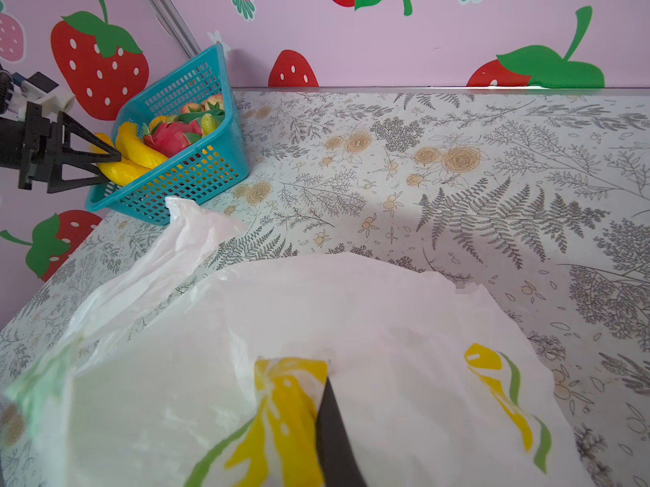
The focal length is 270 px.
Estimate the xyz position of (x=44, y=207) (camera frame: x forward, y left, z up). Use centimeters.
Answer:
(54.9, 59.1, 7.0)

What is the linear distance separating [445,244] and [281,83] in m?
0.532

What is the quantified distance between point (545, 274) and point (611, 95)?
221 millimetres

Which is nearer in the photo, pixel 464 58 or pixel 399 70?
pixel 464 58

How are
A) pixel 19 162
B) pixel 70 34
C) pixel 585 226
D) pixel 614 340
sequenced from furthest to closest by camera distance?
pixel 70 34, pixel 19 162, pixel 585 226, pixel 614 340

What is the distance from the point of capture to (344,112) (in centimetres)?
46.2

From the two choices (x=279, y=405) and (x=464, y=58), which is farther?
(x=464, y=58)

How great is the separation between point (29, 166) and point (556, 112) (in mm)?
632

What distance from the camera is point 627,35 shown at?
293mm

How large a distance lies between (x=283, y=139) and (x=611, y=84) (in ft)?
1.446

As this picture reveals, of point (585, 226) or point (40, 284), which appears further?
point (40, 284)

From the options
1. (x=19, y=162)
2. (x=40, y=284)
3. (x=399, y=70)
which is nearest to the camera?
(x=19, y=162)

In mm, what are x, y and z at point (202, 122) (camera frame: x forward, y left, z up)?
(444, 205, 189)

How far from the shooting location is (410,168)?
1.156 feet

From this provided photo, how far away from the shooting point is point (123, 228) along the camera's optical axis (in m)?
0.529

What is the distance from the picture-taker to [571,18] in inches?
11.97

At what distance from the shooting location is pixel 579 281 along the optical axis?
0.758 feet

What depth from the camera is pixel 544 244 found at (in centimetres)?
25.4

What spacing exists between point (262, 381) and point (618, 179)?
35.1 cm

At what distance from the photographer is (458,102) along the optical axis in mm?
380

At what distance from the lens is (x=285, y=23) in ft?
1.629

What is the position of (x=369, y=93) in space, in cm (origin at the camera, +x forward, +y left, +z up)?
(46.4, -7.5, 24.0)

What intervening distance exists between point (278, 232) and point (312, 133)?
191 millimetres
